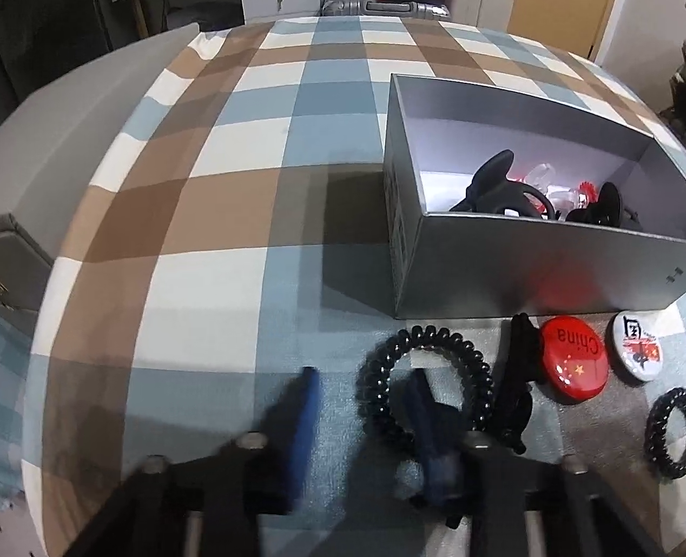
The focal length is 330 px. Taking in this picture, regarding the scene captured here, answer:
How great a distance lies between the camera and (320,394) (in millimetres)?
122

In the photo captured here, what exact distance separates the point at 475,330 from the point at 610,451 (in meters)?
0.091

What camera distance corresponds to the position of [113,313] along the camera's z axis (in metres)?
0.143

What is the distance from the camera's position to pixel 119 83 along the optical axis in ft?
0.722

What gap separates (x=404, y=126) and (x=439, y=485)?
111 millimetres

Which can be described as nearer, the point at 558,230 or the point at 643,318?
the point at 558,230

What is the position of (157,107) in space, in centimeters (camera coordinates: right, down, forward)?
(-17.9, -16.5, 25.3)

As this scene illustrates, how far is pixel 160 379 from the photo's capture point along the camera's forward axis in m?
0.126

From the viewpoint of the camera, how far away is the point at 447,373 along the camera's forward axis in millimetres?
125

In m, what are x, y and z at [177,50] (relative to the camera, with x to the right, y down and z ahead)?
(-0.200, -0.272, 0.291)

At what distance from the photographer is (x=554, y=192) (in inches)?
6.43

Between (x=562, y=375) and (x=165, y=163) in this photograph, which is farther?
(x=165, y=163)

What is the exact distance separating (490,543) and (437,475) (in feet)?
0.091

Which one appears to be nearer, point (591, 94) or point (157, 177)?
point (157, 177)

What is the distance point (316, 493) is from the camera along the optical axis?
0.102 m

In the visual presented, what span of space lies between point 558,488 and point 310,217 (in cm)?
15.6

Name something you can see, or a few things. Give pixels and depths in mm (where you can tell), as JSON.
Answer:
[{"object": "white round badge", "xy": [637, 346], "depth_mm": 117}, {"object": "smaller black spiral hair tie", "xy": [674, 432]}, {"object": "round red badge", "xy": [573, 359], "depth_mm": 117}, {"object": "large black spiral hair tie", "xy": [426, 378]}]

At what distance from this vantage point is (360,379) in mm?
125
